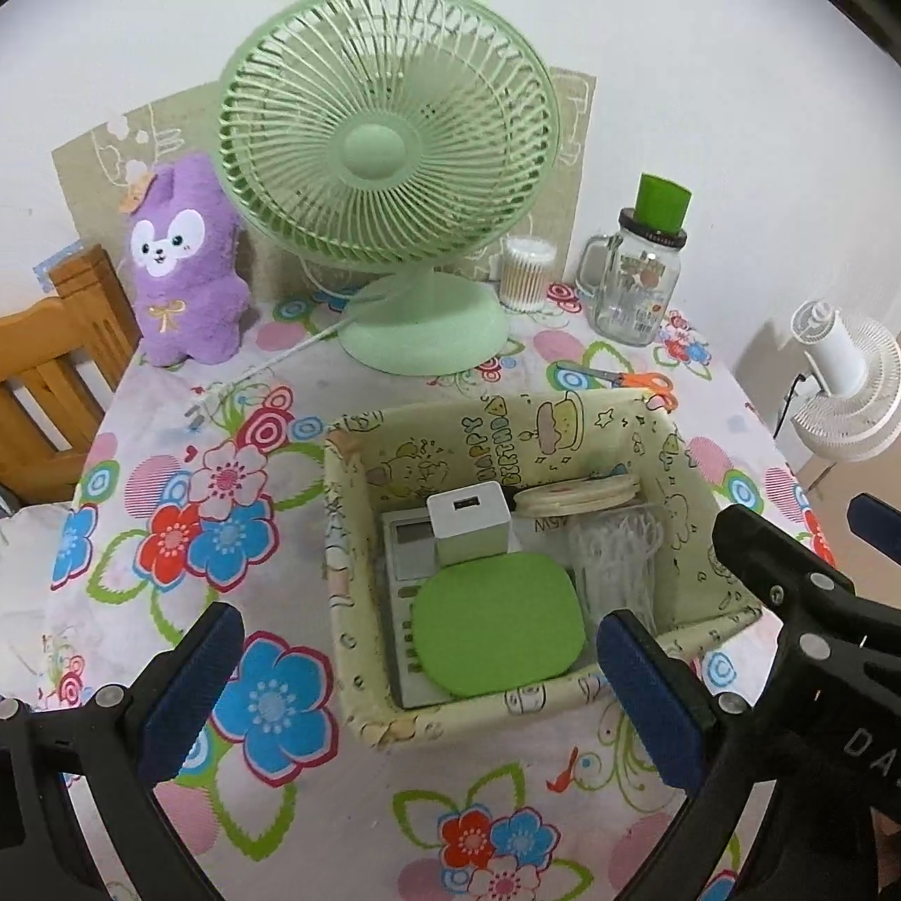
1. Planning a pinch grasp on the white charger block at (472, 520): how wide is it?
The width across the white charger block at (472, 520) works out to 3.9 cm.
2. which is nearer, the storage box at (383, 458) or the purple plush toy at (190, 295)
Between the storage box at (383, 458) and the purple plush toy at (190, 295), the one closer to the camera is the storage box.
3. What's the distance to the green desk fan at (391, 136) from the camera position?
The camera is separated from the green desk fan at (391, 136) by 17.0 cm.
